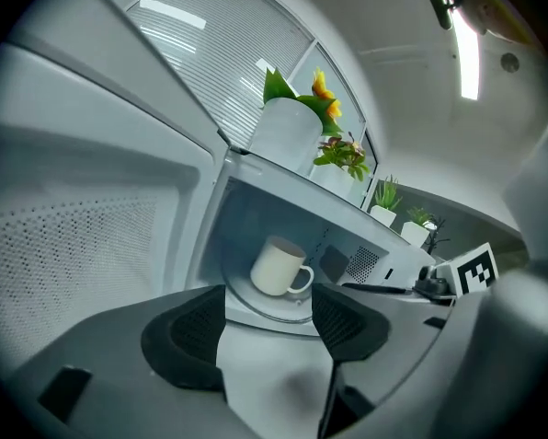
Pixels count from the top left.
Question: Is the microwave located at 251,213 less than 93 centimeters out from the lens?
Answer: Yes

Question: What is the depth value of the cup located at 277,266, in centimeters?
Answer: Approximately 23.0 centimeters

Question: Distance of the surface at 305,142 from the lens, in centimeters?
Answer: Approximately 18.8 centimeters

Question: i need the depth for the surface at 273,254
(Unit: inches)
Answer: Approximately 9.1 inches

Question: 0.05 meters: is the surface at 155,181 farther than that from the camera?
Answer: Yes

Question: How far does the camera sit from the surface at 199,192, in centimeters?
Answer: Approximately 11.1 centimeters

